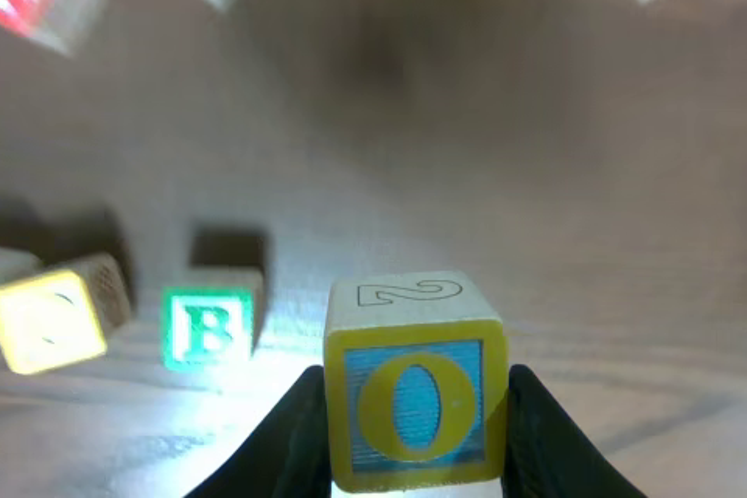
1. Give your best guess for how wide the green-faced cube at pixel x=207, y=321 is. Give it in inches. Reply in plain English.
Side to side, the width of the green-faced cube at pixel x=207, y=321 is about 1.2 in.
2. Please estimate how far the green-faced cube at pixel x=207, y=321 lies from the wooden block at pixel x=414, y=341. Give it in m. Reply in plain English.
A string stretched from the green-faced cube at pixel x=207, y=321 to the wooden block at pixel x=414, y=341 would measure 0.120 m.
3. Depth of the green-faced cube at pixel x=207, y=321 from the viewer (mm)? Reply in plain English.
The depth of the green-faced cube at pixel x=207, y=321 is 176 mm.
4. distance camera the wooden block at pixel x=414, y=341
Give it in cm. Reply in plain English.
Seen from the camera, the wooden block at pixel x=414, y=341 lies at a depth of 8.1 cm.
